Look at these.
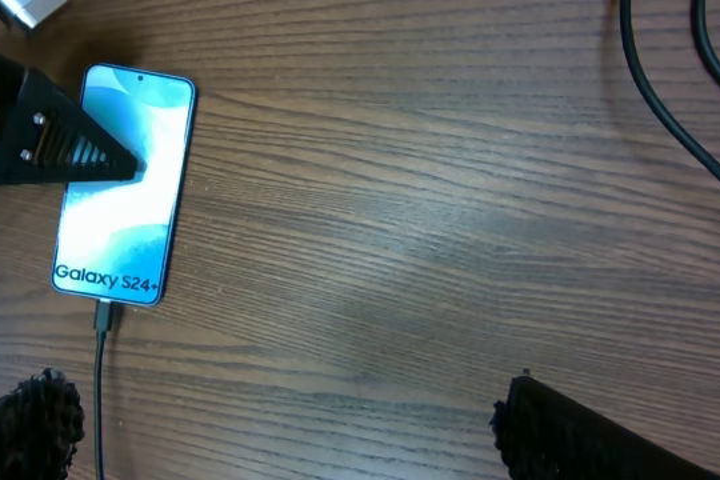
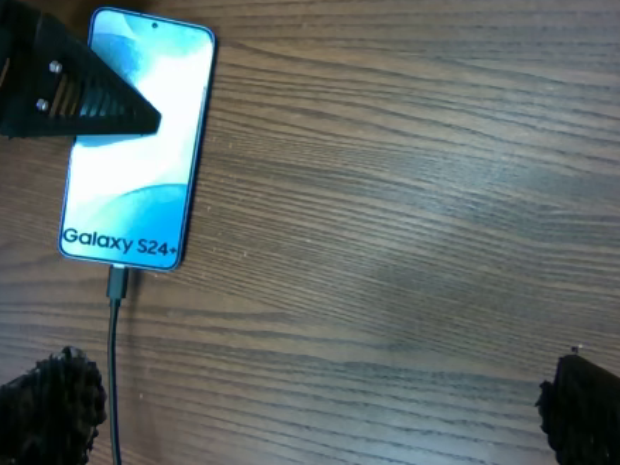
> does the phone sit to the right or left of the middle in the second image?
Left.
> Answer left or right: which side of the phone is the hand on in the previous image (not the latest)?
Right.
